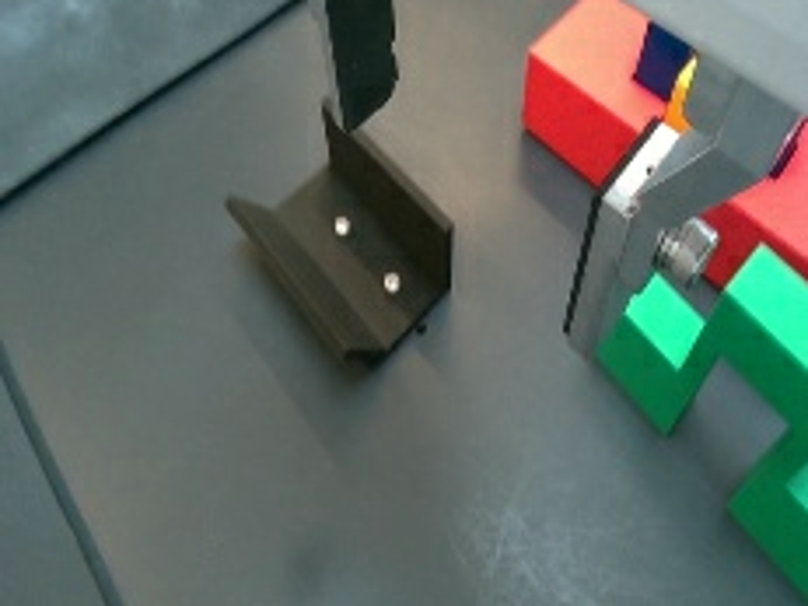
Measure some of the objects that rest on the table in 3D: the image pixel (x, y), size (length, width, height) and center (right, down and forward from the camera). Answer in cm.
black metal bracket: [362, 253]; [12.1, 8.7, 4.6]; [-4.2, -2.8, 35.2] cm

